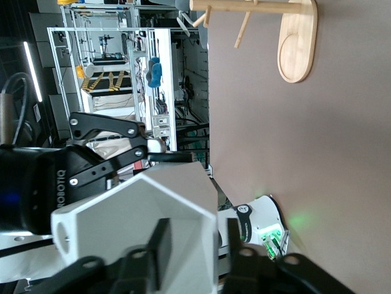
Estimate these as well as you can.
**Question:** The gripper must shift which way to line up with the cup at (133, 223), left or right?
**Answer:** left

